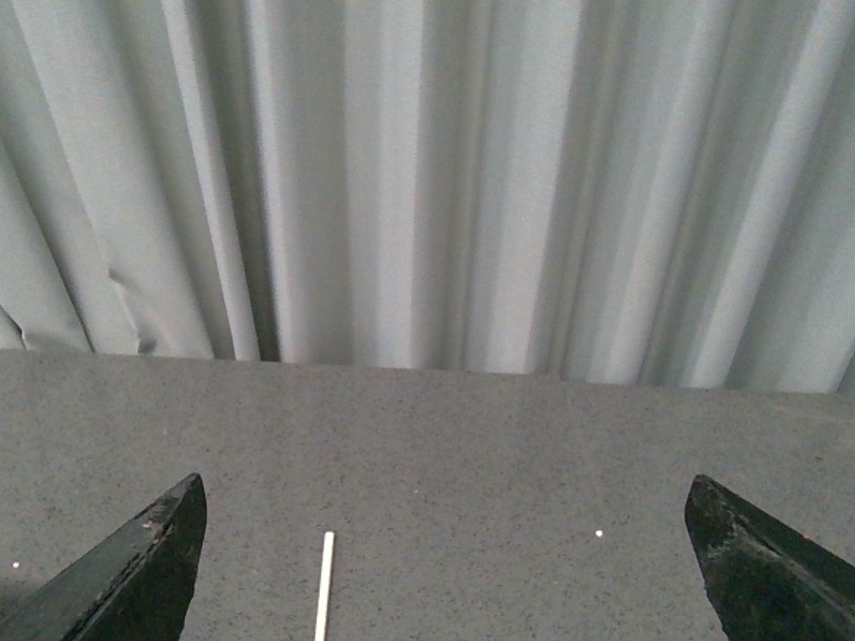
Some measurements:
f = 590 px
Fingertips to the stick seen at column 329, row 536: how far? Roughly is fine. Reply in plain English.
The stick seen at column 329, row 536 is located 384 mm from the end effector's fingertips.
